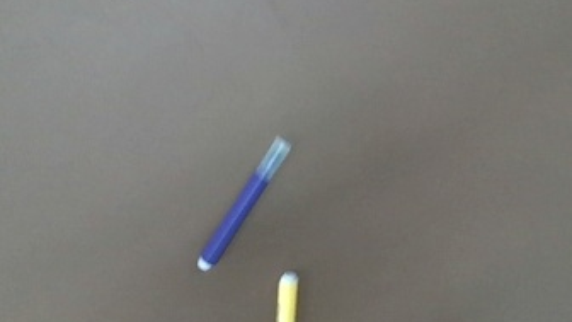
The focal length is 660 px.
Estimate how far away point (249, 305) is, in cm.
59.6
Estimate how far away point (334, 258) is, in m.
0.594
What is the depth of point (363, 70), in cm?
56.9
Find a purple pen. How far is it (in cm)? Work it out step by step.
Pixel: (252, 189)
Edge pixels: (200, 270), (285, 141)
Size in the image = √((285 - 200)² + (270 - 141)²) = 154 px
Physical size ≈ 13.8 cm
Distance = focal length · physical size / size in the image = 660 · 13.8 / 154 = 59.1 cm
